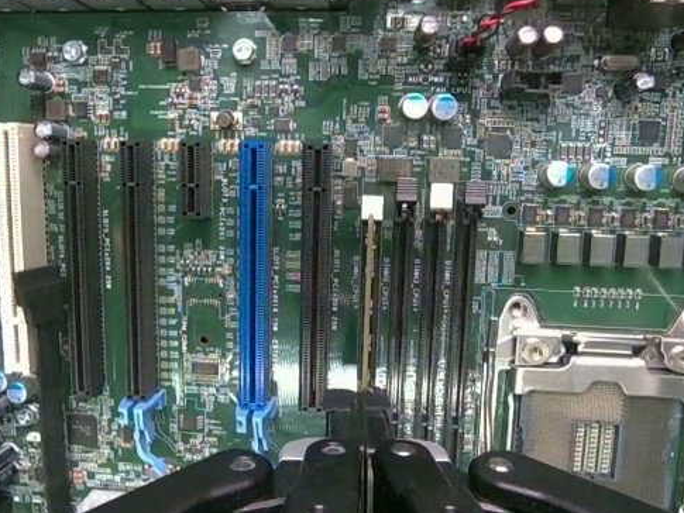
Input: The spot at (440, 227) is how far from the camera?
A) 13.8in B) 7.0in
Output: B
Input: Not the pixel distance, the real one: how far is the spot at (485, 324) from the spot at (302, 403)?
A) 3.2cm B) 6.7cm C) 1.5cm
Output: B
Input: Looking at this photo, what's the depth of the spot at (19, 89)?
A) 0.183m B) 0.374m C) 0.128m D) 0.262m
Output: A
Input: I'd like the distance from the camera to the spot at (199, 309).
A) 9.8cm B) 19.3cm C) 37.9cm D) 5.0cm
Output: B
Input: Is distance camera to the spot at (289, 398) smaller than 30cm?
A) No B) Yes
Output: B
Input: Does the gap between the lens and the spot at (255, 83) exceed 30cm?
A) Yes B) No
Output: B
